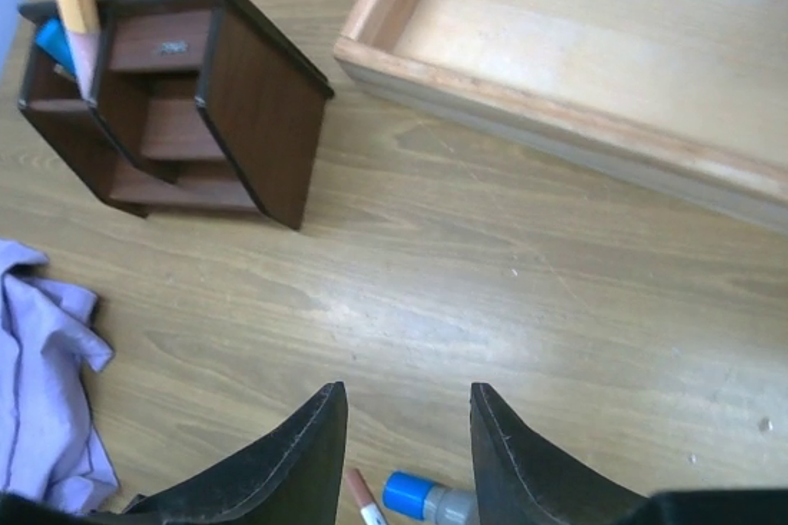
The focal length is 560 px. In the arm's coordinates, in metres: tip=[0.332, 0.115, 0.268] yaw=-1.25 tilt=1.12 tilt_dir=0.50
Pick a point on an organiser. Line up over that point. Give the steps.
Organiser: at (182, 102)
Spot straight below the gripper: (549, 424)
Error right in the image ≈ -0.252 m
Error up in the image ≈ 0.246 m
Image right, in the arm's axes = (cos(yaw), sin(yaw)) = (cos(-1.25), sin(-1.25)) = (0.315, -0.949)
Image up, in the arm's axes = (-sin(yaw), cos(yaw)) = (0.949, 0.315)
Move = error right × image right + error up × image up = -0.252 × (0.315, -0.949) + 0.246 × (0.949, 0.315) = (0.154, 0.317) m
Goal = tip + move = (0.332, 0.115) + (0.154, 0.317) = (0.486, 0.432) m
Distance to move = √(0.154² + 0.317²) = 0.352 m
Already lined up (within 0.02 m)? 0.352 ≥ 0.02, so no
